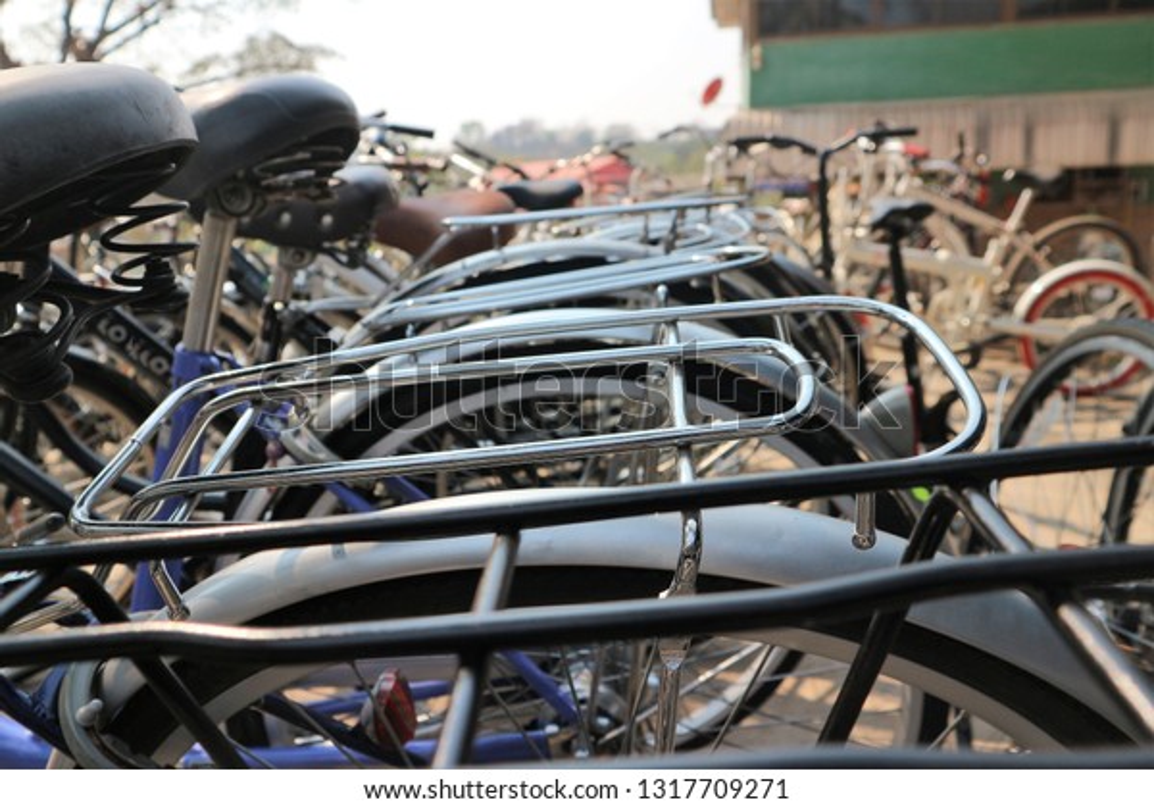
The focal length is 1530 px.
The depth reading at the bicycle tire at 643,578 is 64 centimetres.
